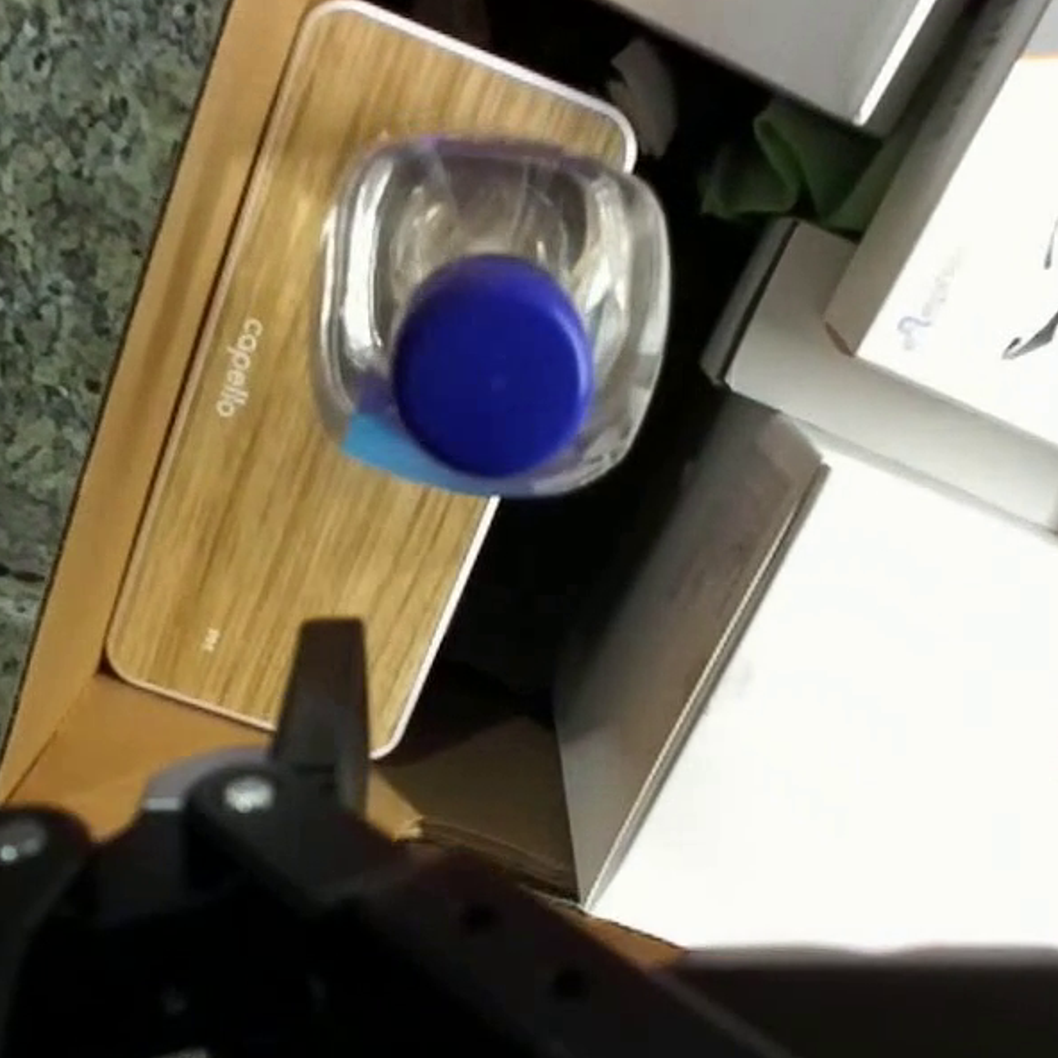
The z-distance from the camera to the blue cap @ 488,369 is 18 centimeters.
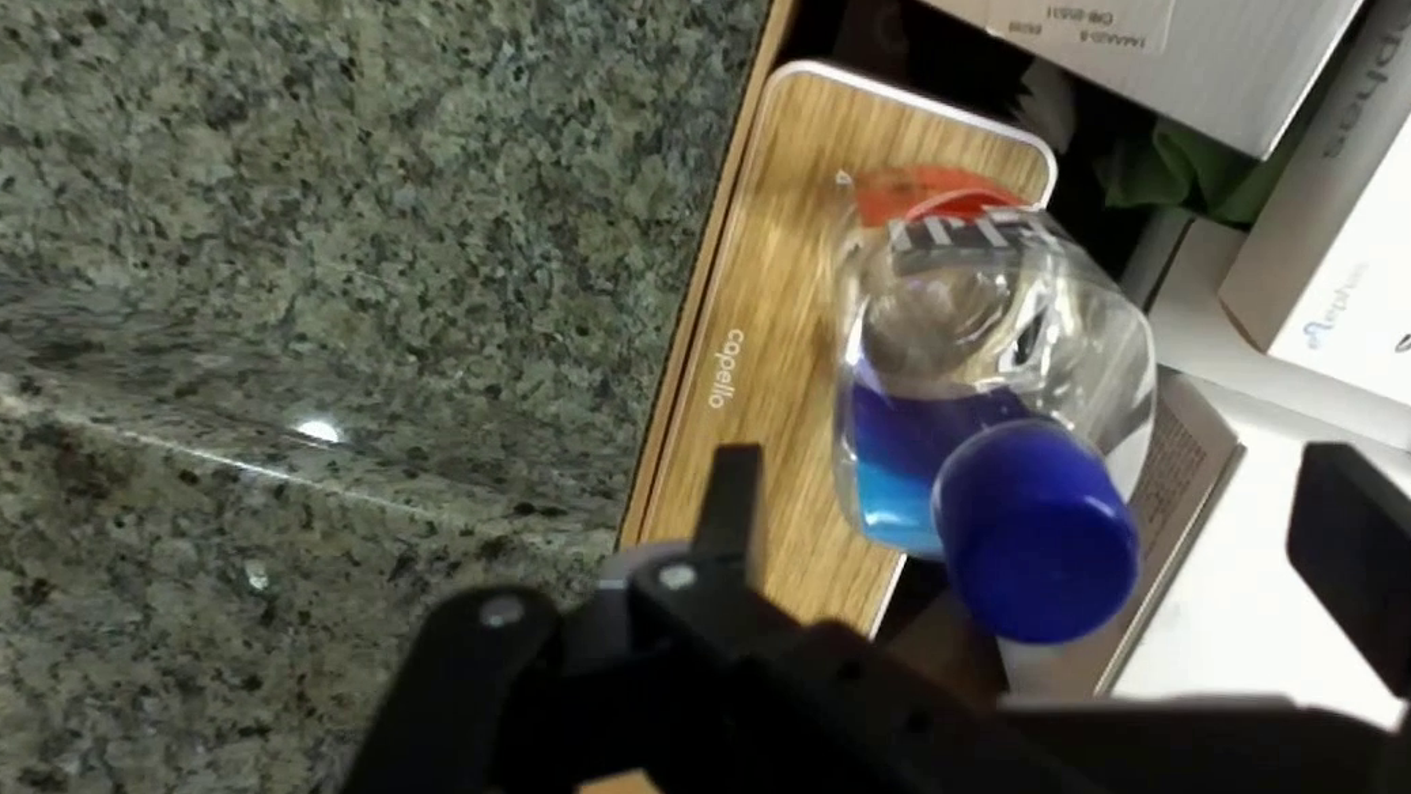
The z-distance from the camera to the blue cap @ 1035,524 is 15 centimeters.
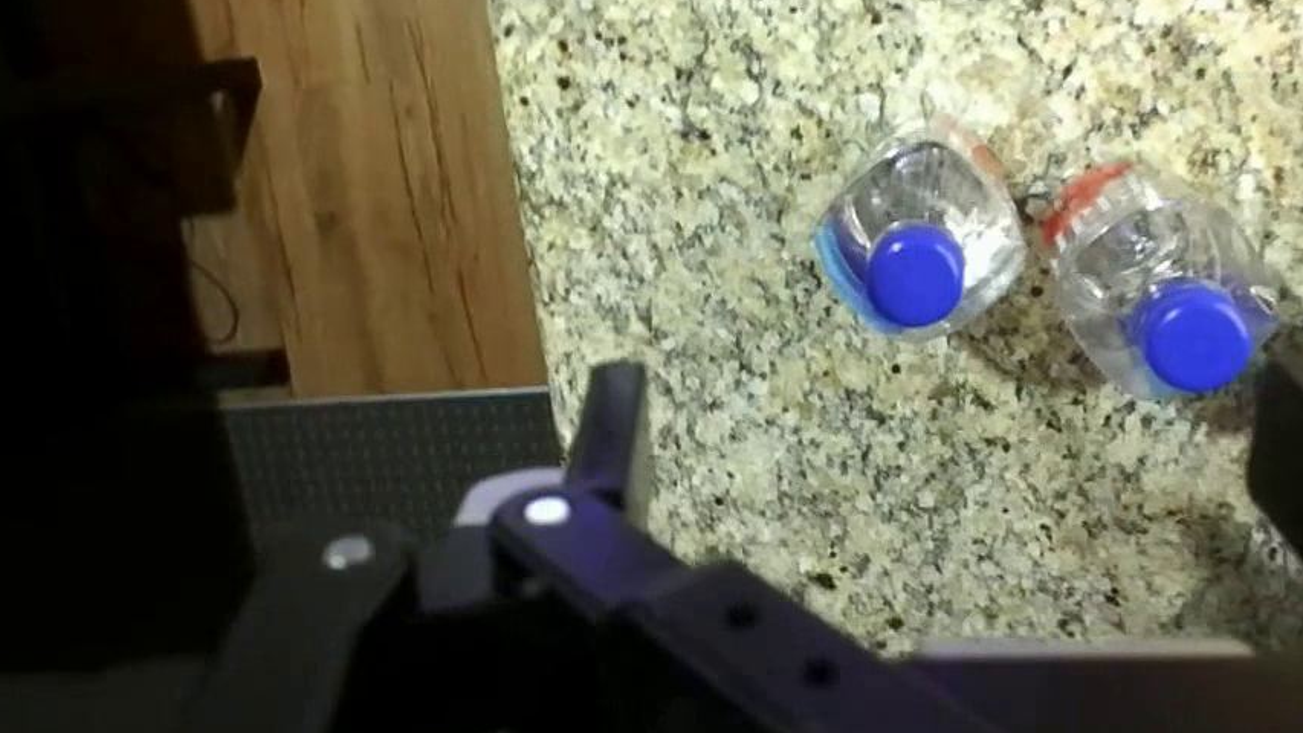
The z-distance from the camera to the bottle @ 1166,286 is 34 centimeters.
